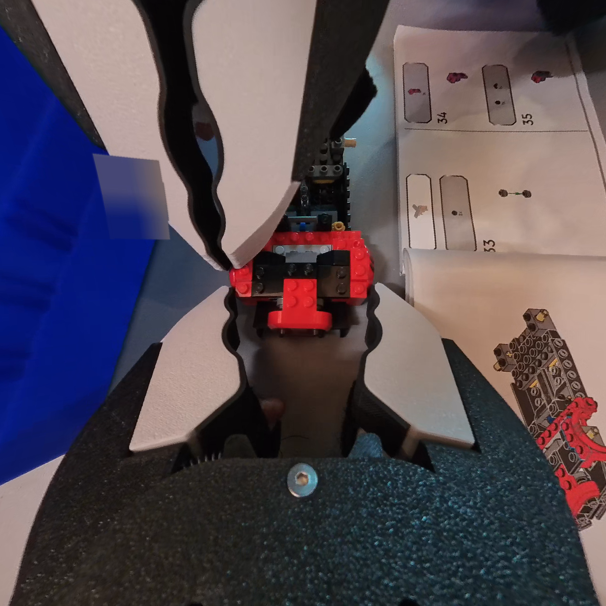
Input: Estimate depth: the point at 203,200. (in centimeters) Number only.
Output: 9.0
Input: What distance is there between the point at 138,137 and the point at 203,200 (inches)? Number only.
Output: 0.9
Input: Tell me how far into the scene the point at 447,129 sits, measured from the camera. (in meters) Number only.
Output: 0.169
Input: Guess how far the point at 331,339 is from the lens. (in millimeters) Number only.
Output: 139
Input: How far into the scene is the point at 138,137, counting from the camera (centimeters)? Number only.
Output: 7.2
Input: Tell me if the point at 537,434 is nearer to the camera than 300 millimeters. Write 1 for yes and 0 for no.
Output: 1
